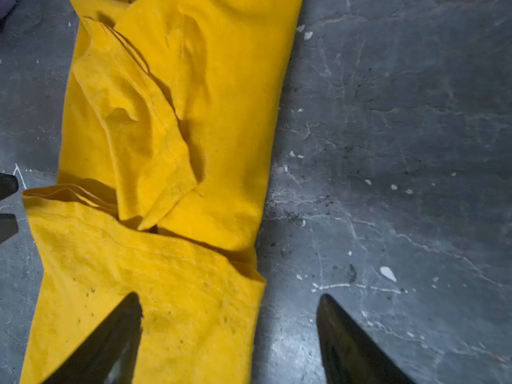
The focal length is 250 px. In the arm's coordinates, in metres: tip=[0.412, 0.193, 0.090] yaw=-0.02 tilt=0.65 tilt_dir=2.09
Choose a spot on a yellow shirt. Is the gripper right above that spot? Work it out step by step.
Yellow shirt: at (145, 221)
Where the gripper would land: (278, 252)
Error right in the picture ≈ -0.091 m
Error up in the picture ≈ 0.017 m
Picture right, in the arm's axes = (cos(yaw), sin(yaw)) = (cos(-0.02), sin(-0.02)) = (1.000, -0.020)
Picture up, in the arm's axes = (-sin(yaw), cos(yaw)) = (0.020, 1.000)
Move = error right × picture right + error up × picture up = -0.091 × (1.000, -0.020) + 0.017 × (0.020, 1.000) = (-0.091, 0.019) m
Goal = tip + move = (0.412, 0.193) + (-0.091, 0.019) = (0.321, 0.212) m
Length of the move = √((-0.091)² + 0.019²) = 0.093 m
Lined up (within 0.02 m)? 0.093 ≥ 0.02, so no
